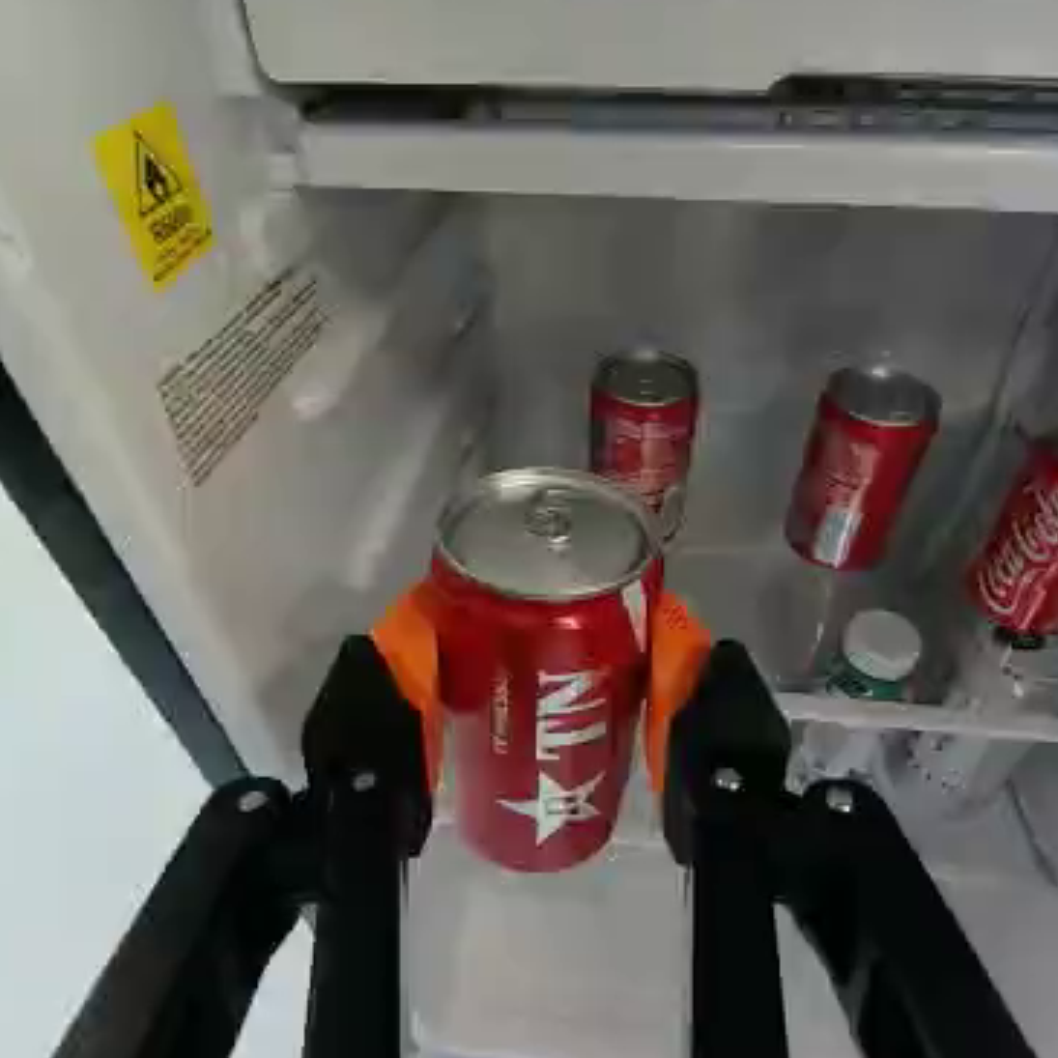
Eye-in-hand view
Operator: Relative to the fridge seen at (1030, 88), is steering to the left a move toward or away from it?
Robot: Away from
Operator: If this photo were flipped horizontally, which side would the fridge seen at (1030, 88) be on, right or left?
Robot: Left
